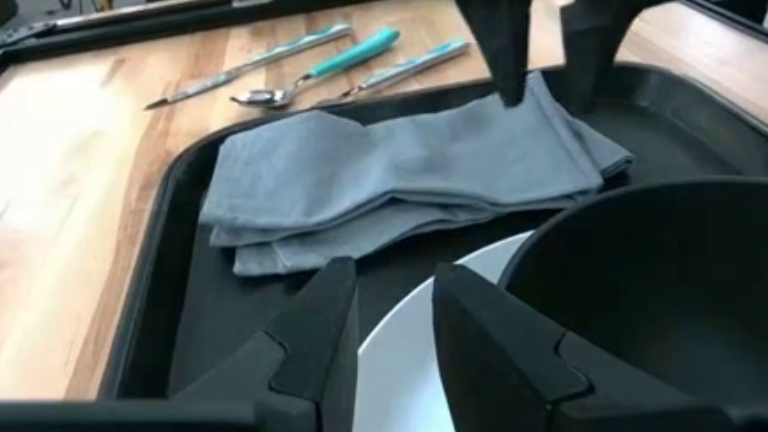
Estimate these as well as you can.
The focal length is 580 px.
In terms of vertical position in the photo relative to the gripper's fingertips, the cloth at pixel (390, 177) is further up.
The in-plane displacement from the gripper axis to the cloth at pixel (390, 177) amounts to 1in to the right and 2in down.
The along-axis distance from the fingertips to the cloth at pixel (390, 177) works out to 8in.
